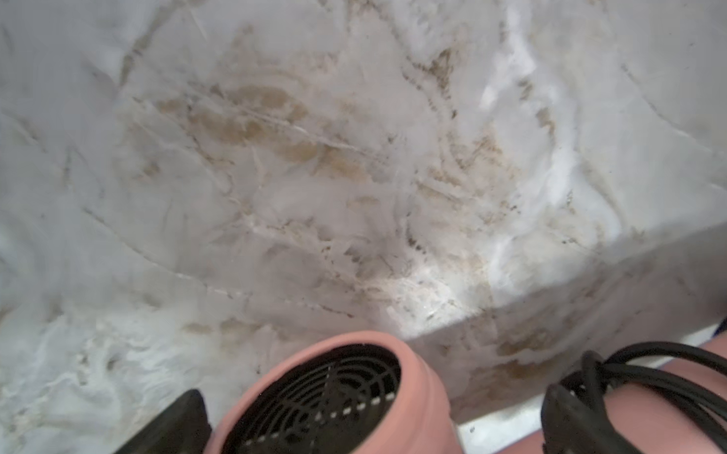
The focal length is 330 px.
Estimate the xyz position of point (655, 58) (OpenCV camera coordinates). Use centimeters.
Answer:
(11.3, -6.1, 12.2)

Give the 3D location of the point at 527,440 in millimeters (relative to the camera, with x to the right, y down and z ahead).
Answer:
(59, 72, 119)

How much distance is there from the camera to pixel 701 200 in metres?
0.135

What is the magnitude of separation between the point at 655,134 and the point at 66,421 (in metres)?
0.249

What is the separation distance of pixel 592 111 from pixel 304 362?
0.137 metres

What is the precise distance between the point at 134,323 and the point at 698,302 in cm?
23.3

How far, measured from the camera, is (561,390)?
0.086 m

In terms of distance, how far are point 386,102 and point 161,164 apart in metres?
0.080

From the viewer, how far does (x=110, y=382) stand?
0.419ft

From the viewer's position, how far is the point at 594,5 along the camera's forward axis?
0.117 metres

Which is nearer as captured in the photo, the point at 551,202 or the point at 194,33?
the point at 194,33

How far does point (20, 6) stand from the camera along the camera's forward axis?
10.3cm

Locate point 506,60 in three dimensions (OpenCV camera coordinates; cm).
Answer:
(5.2, -5.7, 11.8)

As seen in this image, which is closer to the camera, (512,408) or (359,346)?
(359,346)

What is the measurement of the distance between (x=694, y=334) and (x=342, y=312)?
0.160 meters

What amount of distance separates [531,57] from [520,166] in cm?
3.7

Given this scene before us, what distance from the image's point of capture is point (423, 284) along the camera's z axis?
0.131m

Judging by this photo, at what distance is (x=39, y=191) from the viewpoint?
11.4cm

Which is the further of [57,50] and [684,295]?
[684,295]

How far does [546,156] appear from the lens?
0.412 ft

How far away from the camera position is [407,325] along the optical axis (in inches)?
5.27
